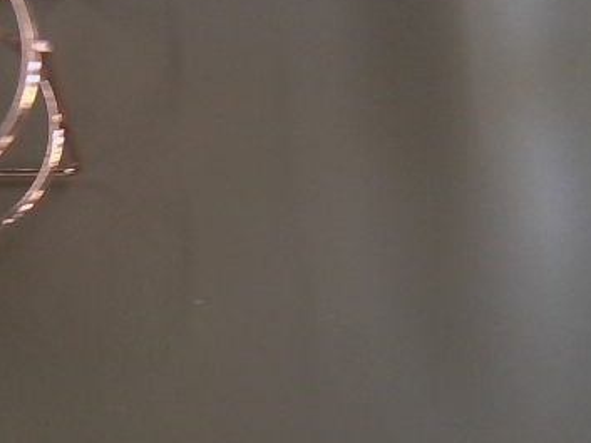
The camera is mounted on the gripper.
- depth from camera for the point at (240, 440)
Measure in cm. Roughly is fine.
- Around 30 cm.
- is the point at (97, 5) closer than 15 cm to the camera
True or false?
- False.
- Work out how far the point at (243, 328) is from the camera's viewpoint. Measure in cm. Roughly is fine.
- Around 31 cm.
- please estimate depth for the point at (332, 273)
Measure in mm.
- Around 322 mm.
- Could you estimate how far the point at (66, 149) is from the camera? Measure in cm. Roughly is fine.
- Around 31 cm.
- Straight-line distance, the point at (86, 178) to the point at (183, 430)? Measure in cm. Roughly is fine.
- Around 11 cm.
